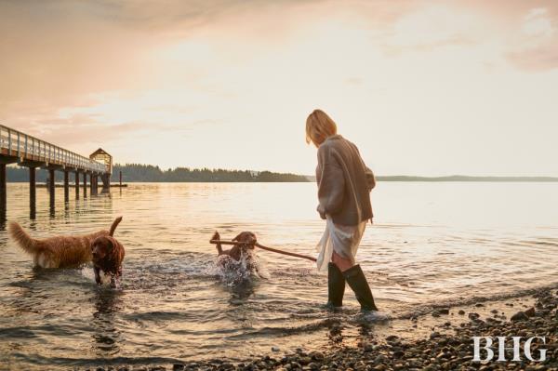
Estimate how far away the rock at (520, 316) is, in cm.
593.8
